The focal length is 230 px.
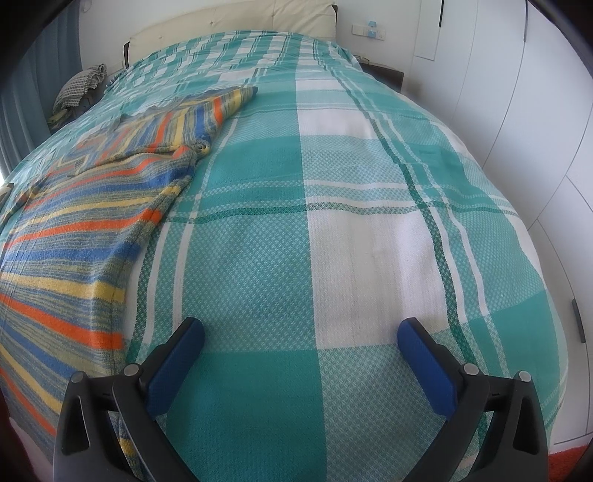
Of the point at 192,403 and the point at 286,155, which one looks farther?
the point at 286,155

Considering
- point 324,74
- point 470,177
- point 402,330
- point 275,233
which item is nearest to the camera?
point 402,330

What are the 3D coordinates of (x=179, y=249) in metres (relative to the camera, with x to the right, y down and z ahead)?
(-0.065, -0.002, 0.111)

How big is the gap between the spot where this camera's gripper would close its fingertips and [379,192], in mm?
91

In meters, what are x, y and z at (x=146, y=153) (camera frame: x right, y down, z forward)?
(-0.156, -0.102, 0.176)

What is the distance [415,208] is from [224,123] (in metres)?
0.216

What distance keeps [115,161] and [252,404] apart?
0.909 feet

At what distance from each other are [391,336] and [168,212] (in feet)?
0.476

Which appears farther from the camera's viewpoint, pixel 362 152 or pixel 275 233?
pixel 362 152

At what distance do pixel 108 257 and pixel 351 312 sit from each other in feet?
0.441

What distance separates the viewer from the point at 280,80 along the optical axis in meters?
0.322

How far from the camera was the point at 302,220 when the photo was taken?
0.404ft

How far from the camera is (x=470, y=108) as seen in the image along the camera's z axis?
0.713 metres

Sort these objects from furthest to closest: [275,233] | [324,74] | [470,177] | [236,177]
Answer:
[324,74]
[470,177]
[236,177]
[275,233]

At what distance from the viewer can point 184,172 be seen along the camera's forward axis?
0.151 m

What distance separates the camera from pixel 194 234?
4.62 inches

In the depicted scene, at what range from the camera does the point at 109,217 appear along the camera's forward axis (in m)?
0.123

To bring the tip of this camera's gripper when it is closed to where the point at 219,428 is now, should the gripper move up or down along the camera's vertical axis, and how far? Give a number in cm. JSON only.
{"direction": "down", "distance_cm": 3.2}

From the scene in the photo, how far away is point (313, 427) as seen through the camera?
69 millimetres

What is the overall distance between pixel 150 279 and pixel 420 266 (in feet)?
0.458

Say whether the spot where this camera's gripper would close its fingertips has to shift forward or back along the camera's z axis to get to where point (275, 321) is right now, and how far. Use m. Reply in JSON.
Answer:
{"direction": "back", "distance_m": 0.037}

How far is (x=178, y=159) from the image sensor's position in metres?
0.151

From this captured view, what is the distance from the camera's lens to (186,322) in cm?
8.4

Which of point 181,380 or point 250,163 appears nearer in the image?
point 181,380

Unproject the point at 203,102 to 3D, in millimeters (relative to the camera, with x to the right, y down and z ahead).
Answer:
(-141, -222, 258)

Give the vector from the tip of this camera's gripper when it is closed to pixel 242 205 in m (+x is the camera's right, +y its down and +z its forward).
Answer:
(-0.035, -0.065, 0.001)

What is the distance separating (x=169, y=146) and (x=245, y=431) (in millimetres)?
234
